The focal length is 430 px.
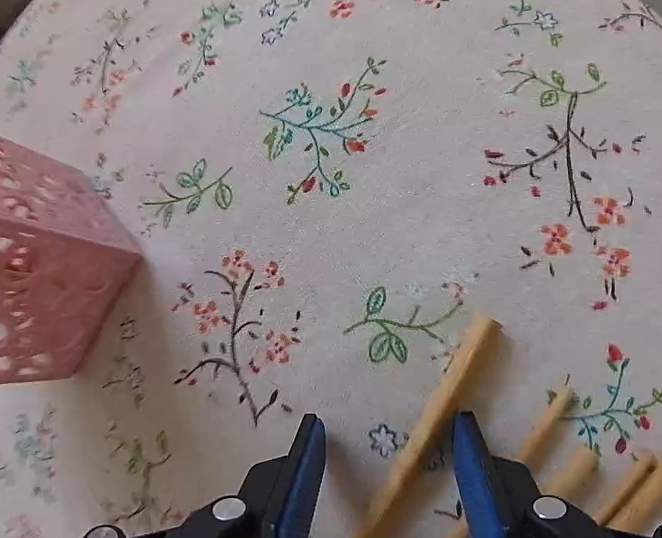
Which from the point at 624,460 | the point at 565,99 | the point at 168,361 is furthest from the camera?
the point at 168,361

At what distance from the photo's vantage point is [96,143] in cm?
18.0

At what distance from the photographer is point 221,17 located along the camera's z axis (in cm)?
17.0

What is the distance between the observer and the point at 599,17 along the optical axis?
12.0 centimetres

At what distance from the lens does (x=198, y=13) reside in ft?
0.575

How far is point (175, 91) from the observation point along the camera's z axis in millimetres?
168

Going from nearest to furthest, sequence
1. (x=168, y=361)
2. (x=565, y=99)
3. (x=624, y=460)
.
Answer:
1. (x=624, y=460)
2. (x=565, y=99)
3. (x=168, y=361)

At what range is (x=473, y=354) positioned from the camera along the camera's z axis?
0.116 meters

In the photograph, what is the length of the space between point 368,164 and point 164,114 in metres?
0.095

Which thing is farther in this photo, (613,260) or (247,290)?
(247,290)

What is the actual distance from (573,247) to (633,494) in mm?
79

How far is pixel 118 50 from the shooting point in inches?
7.37

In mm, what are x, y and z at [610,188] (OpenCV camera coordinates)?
(84, -27, 112)

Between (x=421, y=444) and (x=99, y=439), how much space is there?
0.133 meters

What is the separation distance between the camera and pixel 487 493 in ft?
0.257

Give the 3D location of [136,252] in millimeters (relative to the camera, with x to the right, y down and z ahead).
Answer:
(-74, -8, 154)

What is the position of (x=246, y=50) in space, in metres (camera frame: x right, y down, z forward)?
(-0.037, -0.090, 0.160)

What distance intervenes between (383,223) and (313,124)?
0.145 ft

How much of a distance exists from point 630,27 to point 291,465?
184 millimetres

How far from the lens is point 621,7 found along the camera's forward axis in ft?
0.386

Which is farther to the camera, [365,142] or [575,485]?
[365,142]

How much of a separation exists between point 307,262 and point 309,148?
0.128ft

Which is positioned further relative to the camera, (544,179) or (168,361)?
(168,361)
